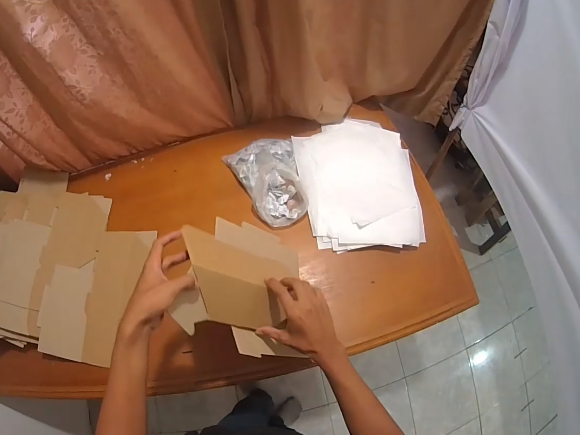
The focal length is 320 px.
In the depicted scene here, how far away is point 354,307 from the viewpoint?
0.774 m

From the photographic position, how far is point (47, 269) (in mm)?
701

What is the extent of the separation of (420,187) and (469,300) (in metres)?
0.354

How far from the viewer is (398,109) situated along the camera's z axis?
115.6 centimetres

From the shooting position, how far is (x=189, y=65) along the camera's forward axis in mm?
736

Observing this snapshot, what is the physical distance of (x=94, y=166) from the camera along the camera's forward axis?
947 millimetres

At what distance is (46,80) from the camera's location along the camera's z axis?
0.547 m

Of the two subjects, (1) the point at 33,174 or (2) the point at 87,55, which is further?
(1) the point at 33,174

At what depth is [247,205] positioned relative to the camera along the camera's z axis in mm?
871

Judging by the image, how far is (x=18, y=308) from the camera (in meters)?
0.614

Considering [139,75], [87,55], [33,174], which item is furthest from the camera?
[33,174]

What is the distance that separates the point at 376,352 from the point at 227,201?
92.0 centimetres

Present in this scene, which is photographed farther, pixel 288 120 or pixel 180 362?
pixel 288 120

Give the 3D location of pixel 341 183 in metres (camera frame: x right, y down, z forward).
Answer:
(0.145, -0.093, 0.879)

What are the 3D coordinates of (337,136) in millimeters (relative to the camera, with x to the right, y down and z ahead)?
(156, -250, 975)

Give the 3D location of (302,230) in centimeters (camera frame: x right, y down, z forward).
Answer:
(3.3, 3.4, 85.4)

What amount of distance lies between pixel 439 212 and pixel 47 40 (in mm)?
1102

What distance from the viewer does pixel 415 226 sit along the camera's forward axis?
0.838m

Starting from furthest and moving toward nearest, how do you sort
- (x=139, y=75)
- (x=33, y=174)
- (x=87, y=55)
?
(x=33, y=174) > (x=139, y=75) > (x=87, y=55)

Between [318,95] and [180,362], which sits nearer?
[180,362]

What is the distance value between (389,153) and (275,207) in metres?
0.401

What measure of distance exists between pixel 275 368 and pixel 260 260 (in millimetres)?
293

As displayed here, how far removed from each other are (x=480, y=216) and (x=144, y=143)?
5.713 feet
